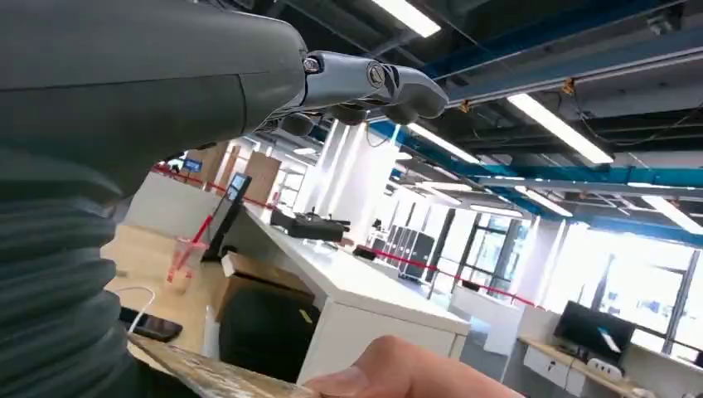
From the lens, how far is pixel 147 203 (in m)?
1.485

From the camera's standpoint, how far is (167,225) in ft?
4.954

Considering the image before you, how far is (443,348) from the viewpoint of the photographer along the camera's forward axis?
43.6 cm

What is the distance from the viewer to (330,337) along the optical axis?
1.259 ft

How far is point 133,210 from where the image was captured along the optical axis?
146.5 cm
